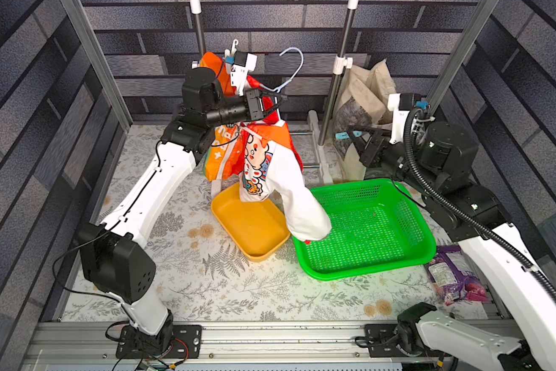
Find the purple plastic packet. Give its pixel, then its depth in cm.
(445, 273), 81.8 cm
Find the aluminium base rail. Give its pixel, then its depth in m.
(330, 361), 0.747 m
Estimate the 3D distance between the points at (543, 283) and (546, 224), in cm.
44.0
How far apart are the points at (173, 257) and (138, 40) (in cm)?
69.0
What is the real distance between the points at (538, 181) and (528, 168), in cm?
3.9
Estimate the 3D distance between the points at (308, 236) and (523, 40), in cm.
74.7
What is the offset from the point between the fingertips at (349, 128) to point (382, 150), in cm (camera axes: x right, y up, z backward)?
3.5, -4.7, 8.6
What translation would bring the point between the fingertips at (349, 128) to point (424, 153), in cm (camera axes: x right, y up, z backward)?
6.7, -5.2, 16.6
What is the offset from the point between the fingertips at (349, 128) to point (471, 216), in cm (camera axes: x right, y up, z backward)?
11.1, -14.1, 20.7
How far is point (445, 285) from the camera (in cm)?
80.0
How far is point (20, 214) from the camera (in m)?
0.713
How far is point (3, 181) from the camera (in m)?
0.663
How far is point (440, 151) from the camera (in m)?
0.453
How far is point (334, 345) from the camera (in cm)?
75.5
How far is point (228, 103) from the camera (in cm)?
62.4
